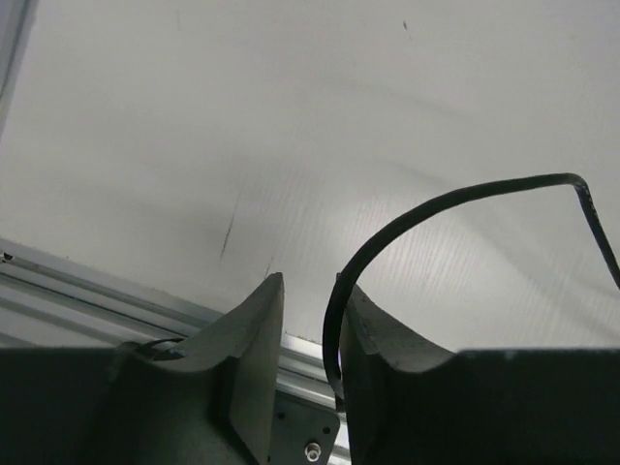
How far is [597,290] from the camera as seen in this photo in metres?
0.311

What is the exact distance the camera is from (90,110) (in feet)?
1.029

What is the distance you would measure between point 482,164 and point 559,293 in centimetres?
12.5

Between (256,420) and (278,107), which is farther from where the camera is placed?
(278,107)

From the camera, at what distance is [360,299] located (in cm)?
11.2

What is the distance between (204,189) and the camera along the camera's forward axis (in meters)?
0.315

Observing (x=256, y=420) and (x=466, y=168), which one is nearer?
(x=256, y=420)

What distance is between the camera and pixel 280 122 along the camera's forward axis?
0.310m

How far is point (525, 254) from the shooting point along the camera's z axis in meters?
0.311

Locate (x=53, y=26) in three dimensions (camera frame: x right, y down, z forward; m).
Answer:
(-0.214, -0.175, 0.311)

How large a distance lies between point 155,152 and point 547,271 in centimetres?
33.9

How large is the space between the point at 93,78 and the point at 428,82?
0.905ft

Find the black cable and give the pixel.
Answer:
(455, 200)

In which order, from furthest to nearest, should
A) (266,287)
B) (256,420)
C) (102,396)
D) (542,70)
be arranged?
(542,70)
(266,287)
(256,420)
(102,396)

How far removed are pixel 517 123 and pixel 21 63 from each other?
0.412m

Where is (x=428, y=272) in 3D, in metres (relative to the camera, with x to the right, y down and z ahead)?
(0.096, 0.028, 0.314)

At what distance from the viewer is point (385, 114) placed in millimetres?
307

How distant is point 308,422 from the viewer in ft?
1.049
